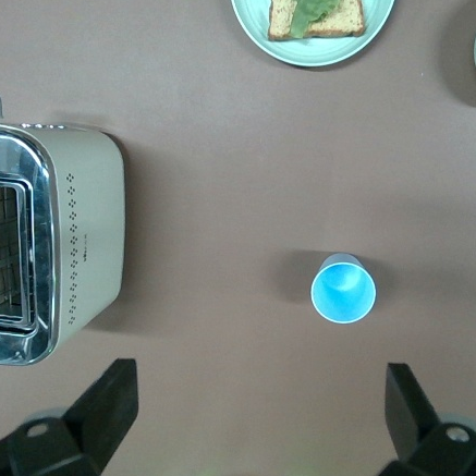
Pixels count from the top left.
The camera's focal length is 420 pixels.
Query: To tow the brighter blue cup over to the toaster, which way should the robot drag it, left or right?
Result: left
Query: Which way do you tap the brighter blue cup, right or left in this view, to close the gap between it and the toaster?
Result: left
